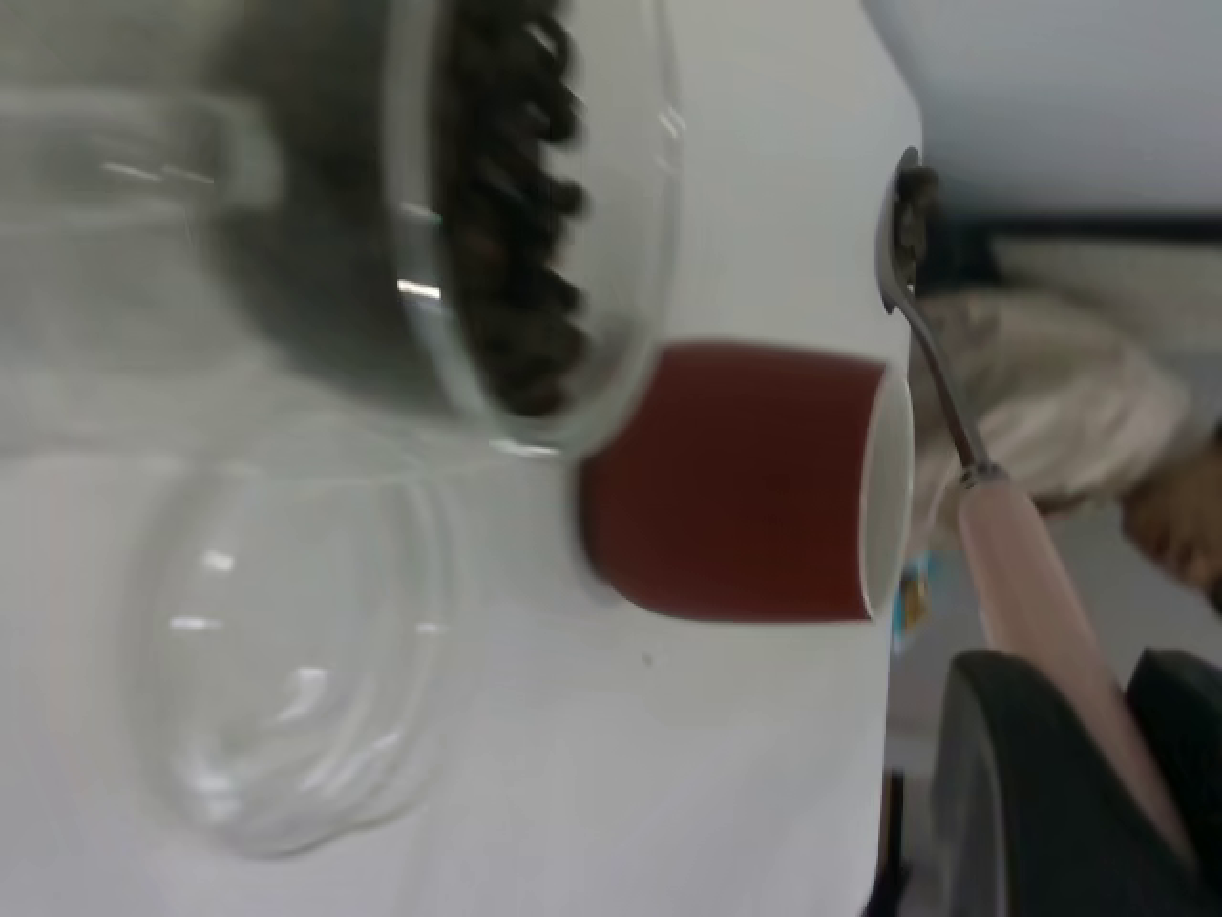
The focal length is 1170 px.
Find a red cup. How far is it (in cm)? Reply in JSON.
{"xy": [749, 497], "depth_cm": 32.9}
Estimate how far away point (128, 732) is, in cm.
20.5
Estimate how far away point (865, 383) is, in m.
0.334
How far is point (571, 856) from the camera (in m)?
0.376
